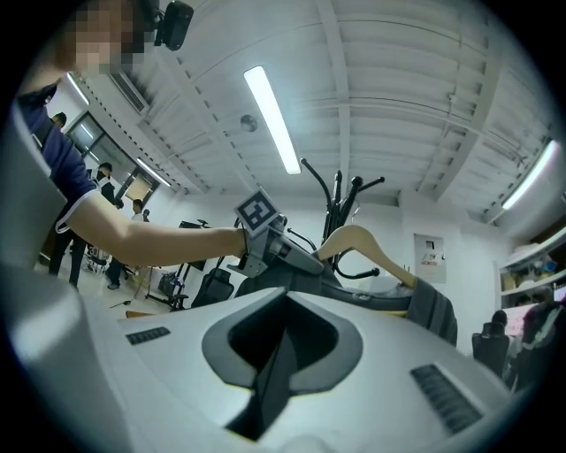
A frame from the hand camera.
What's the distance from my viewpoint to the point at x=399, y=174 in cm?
142 cm
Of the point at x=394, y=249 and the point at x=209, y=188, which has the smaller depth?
the point at x=394, y=249
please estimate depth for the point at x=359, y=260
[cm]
152 cm
